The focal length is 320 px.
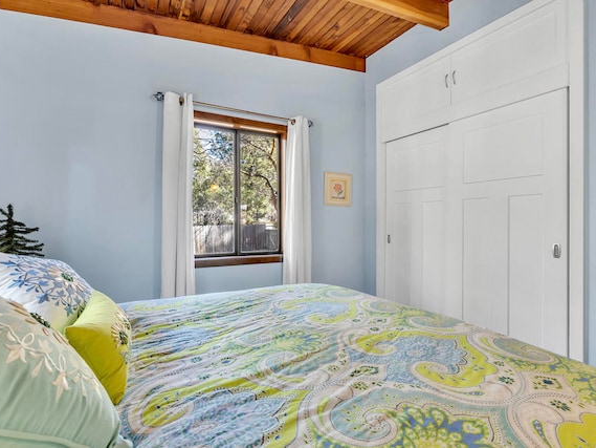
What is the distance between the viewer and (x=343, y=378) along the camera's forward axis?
2.94 ft

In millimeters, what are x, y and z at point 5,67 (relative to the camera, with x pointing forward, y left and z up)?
(2162, 2044, 1091)

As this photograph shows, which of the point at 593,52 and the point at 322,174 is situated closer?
the point at 593,52

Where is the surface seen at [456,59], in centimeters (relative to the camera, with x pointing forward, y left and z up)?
(249, -120, 125)

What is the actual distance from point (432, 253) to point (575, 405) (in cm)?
204

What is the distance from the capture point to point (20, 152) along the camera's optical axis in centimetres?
219

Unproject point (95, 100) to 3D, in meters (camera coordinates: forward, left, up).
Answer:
(2.38, 1.54, 0.94)

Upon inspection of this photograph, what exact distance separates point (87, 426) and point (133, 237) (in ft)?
7.33

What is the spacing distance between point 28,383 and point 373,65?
11.9 ft

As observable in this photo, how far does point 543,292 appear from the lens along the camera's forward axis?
2.00m

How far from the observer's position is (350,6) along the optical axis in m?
2.59

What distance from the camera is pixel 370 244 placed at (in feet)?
11.2

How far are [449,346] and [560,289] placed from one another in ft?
4.26

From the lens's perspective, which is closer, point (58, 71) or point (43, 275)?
point (43, 275)

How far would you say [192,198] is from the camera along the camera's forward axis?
2.59 metres

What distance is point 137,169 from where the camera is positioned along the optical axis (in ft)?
8.26

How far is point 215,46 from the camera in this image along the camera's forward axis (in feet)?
9.11

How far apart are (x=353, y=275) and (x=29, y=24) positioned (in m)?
3.41

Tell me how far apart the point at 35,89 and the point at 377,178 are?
9.53 feet

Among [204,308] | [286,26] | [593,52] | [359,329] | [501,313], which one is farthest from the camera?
[286,26]

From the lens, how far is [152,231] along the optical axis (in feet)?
8.42

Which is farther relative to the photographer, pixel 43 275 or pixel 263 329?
pixel 263 329

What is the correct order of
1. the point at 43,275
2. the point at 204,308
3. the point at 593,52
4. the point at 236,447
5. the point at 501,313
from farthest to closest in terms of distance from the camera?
the point at 501,313 → the point at 593,52 → the point at 204,308 → the point at 43,275 → the point at 236,447
